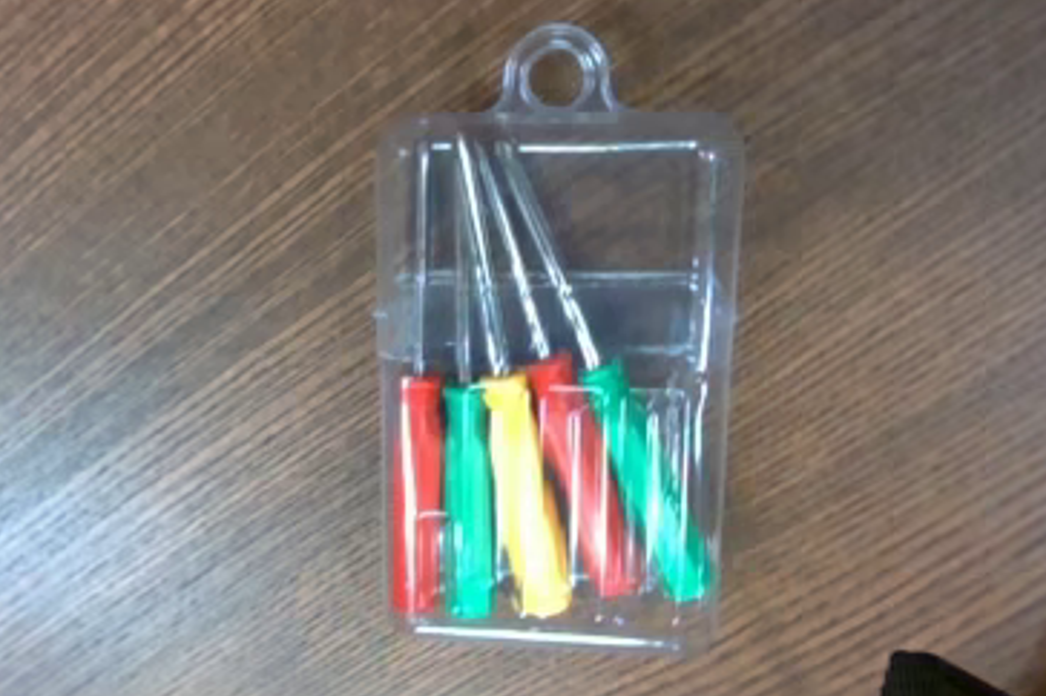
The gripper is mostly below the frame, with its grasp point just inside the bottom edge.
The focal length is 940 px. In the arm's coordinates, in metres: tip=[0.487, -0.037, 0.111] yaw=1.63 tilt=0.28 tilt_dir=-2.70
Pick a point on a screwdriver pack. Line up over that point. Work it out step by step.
Screwdriver pack: pixel (558, 208)
Going straight down, the gripper lands at: (481, 429)
Offset right in the image ≈ 0.016 m
Offset up in the image ≈ 0.046 m
Image right, in the arm's axes = (cos(yaw), sin(yaw)) = (cos(1.63), sin(1.63)) = (-0.059, 0.998)
Image up, in the arm's axes = (-sin(yaw), cos(yaw)) = (-0.998, -0.059)
Move = offset right * image right + offset up * image up = 0.016 * (-0.059, 0.998) + 0.046 * (-0.998, -0.059) = (-0.047, 0.013) m
Goal = tip + move = (0.487, -0.037) + (-0.047, 0.013) = (0.440, -0.024) m
Distance to move = sqrt((-0.047)^2 + 0.013^2) = 0.049 m
Lined up to begin with (within 0.02 m)? 0.049 >= 0.02, so no
